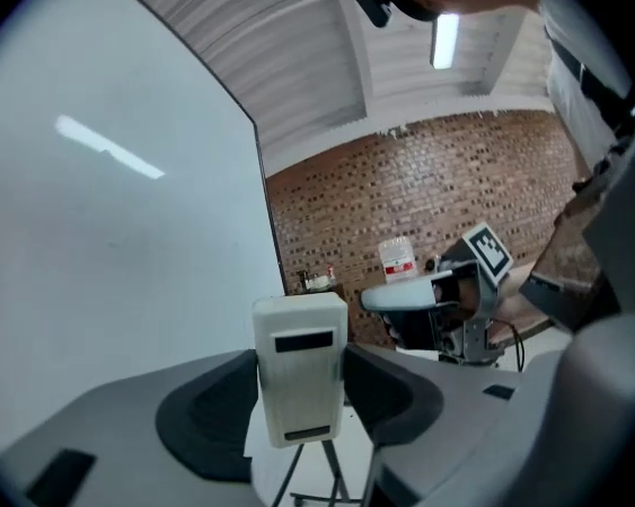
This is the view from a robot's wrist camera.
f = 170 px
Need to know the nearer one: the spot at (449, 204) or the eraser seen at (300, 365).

the eraser seen at (300, 365)

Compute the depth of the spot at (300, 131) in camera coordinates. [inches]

81.8 in

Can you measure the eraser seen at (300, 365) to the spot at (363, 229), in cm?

174.0 cm

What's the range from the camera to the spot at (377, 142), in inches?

67.2 in

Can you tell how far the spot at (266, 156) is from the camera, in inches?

86.4 in

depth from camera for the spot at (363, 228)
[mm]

1731 mm

